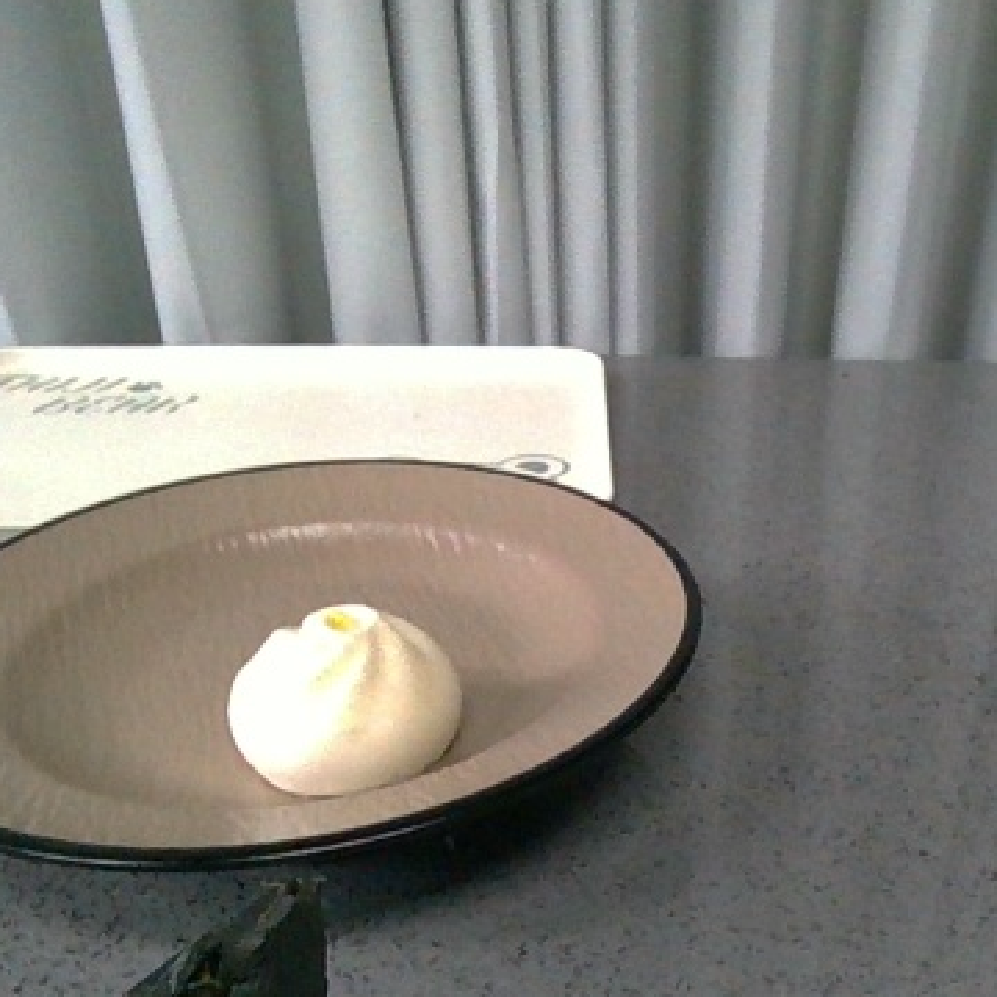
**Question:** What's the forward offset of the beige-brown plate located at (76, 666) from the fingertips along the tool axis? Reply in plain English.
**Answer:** Depth-wise, along the approach, the beige-brown plate lies in front of the fingers by 19.5cm.

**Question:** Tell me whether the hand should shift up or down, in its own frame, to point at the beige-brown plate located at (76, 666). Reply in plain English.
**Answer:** In the gripper's frame, the vertical direction toward the beige-brown plate located at (76, 666) is down.

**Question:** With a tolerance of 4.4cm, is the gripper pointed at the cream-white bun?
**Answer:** no

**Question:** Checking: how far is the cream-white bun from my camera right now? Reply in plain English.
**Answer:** The cream-white bun sits 25.8cm from the camera.

